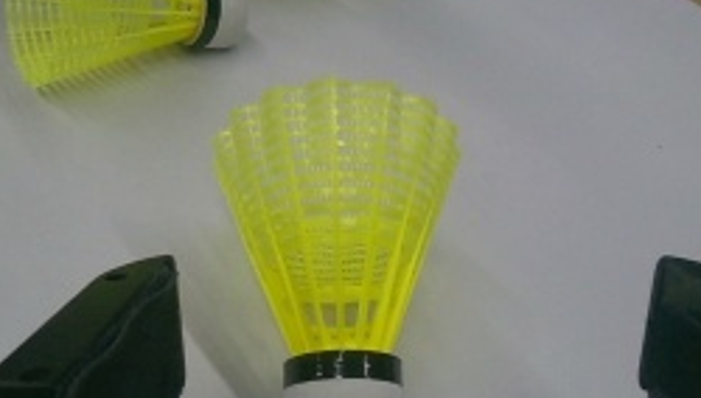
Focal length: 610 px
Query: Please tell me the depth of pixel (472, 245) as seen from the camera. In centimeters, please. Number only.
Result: 19.4
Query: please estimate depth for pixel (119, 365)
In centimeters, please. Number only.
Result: 7.1
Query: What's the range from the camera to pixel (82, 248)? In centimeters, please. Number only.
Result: 16.6
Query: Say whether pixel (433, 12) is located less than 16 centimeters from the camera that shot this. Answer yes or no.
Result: no
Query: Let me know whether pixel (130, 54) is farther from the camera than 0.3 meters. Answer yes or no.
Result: no
